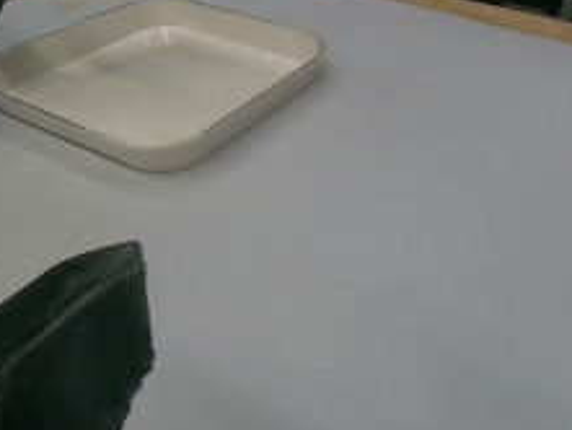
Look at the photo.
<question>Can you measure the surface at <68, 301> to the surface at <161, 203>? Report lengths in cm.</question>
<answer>approx. 18.9 cm</answer>
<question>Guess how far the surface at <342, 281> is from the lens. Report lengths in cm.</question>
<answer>approx. 21.5 cm</answer>
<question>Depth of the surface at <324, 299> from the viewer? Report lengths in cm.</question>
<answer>approx. 20.9 cm</answer>
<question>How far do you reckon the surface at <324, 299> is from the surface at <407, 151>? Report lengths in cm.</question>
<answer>approx. 10.7 cm</answer>
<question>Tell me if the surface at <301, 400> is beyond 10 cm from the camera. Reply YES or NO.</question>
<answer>YES</answer>
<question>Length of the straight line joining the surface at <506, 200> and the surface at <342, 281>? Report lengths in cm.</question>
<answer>approx. 9.0 cm</answer>
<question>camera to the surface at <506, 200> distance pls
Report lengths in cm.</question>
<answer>approx. 24.6 cm</answer>
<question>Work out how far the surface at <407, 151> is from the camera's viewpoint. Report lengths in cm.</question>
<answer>approx. 28.1 cm</answer>
